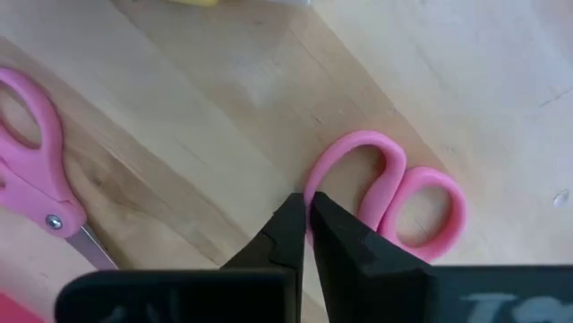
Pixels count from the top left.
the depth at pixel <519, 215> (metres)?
0.091 m.
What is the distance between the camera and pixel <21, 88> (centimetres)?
8.7 cm.
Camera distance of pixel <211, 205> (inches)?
3.9 in.
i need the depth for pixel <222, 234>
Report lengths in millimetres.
105 mm.
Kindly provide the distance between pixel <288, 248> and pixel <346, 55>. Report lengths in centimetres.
5.1 cm.
